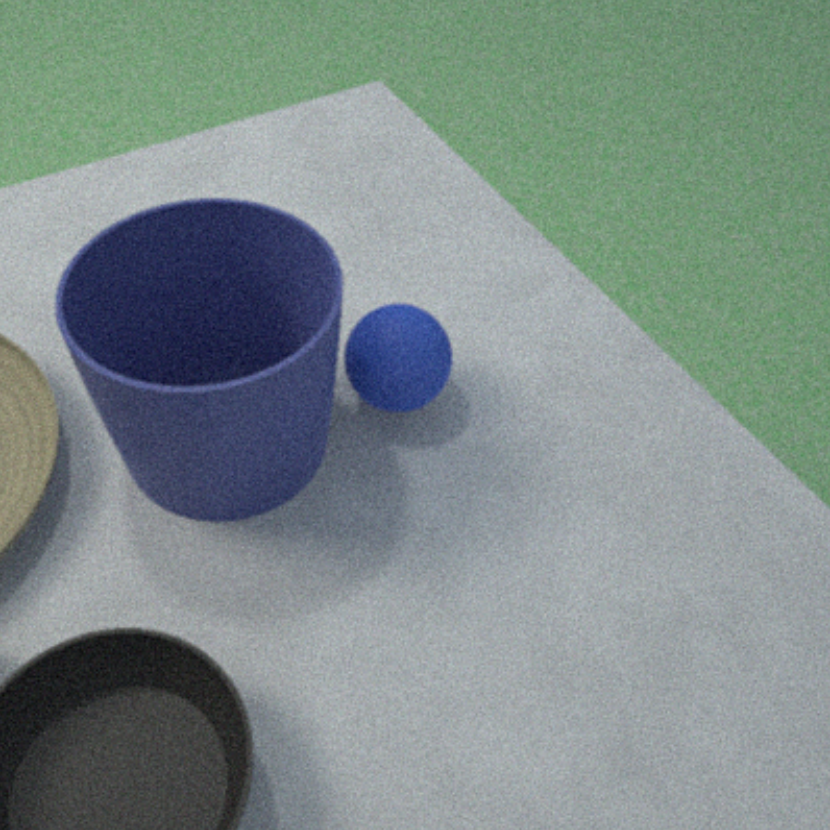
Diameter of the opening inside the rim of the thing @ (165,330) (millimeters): 139
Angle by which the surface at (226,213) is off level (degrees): 86
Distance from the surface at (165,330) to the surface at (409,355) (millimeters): 153
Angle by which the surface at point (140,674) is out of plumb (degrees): 30
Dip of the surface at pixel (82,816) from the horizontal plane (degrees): 0
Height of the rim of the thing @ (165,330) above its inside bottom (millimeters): 123
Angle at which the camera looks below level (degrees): 50
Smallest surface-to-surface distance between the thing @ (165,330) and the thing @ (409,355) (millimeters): 12
